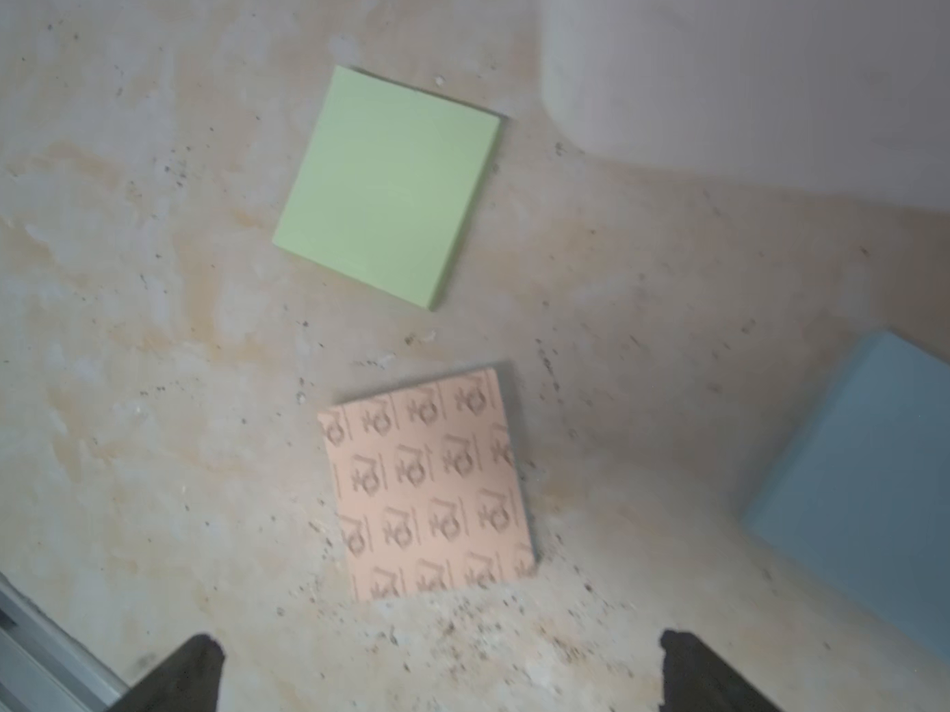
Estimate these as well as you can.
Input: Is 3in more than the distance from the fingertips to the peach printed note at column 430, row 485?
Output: No.
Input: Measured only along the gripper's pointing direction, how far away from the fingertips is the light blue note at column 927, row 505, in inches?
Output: 2.1in.
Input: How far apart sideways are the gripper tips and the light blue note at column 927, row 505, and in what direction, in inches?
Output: Right 5.9in.
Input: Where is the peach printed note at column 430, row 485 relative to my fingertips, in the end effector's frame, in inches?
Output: Left 0.5in, down 1.3in, forward 3.3in.
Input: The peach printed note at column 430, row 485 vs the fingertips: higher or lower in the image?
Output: Higher.
